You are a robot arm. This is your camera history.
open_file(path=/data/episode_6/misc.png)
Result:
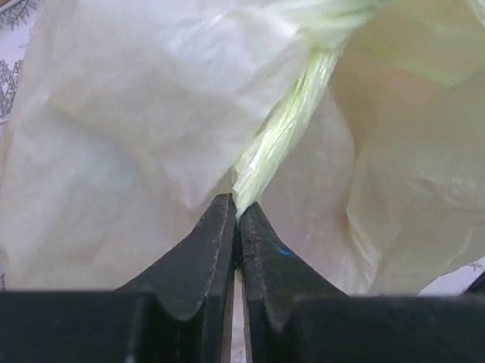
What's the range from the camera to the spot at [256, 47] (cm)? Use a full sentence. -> The z-distance from the camera to the spot at [256, 47] is 13.6 centimetres.
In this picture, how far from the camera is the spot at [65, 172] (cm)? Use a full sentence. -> The camera sees the spot at [65, 172] at a depth of 16.7 centimetres.
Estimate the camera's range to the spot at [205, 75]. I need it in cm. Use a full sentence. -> The spot at [205, 75] is at a depth of 14.0 centimetres.
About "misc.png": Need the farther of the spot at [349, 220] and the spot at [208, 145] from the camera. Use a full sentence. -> Between the spot at [349, 220] and the spot at [208, 145], the object deeper in the scene is the spot at [349, 220].
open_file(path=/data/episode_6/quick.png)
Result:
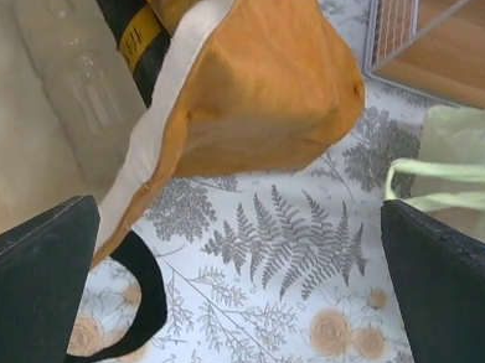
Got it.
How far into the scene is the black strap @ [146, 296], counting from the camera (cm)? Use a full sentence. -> The black strap @ [146, 296] sits 39.6 centimetres from the camera.
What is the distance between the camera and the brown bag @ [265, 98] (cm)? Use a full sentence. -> The camera's distance to the brown bag @ [265, 98] comes out to 23.3 centimetres.
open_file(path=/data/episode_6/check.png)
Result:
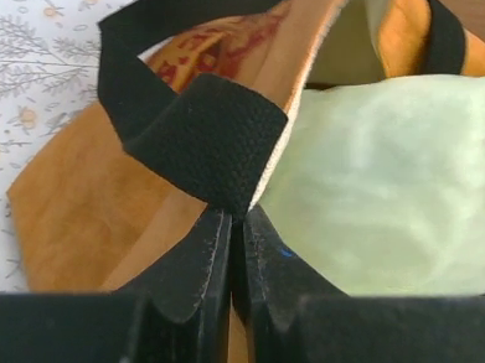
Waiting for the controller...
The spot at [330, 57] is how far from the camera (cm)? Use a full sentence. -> In camera coordinates, the spot at [330, 57] has a depth of 17.7 centimetres.
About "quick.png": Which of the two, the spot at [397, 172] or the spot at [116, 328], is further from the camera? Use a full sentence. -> For the spot at [397, 172] versus the spot at [116, 328], the deeper object is the spot at [397, 172].
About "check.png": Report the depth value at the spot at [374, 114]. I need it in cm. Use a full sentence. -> The camera is separated from the spot at [374, 114] by 16.4 centimetres.
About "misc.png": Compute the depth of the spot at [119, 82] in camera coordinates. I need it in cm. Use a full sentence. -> The spot at [119, 82] appears at a camera distance of 15.2 centimetres.
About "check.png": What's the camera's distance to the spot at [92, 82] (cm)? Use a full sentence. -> The distance from the camera to the spot at [92, 82] is 41.7 centimetres.
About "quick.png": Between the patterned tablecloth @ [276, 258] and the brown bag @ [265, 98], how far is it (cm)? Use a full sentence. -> The real-world distance between the brown bag @ [265, 98] and the patterned tablecloth @ [276, 258] is approximately 23.1 centimetres.
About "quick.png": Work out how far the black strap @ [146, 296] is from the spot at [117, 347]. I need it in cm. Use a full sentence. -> In the real scene, the black strap @ [146, 296] and the spot at [117, 347] are separated by 4.3 centimetres, point to point.
